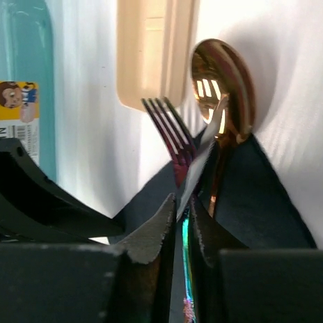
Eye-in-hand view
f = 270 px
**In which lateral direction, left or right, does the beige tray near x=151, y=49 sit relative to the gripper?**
left

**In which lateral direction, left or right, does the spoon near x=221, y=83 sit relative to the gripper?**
right

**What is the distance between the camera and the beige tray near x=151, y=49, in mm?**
179

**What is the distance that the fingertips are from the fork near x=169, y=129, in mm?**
45

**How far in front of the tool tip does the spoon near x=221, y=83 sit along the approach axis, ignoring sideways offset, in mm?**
26

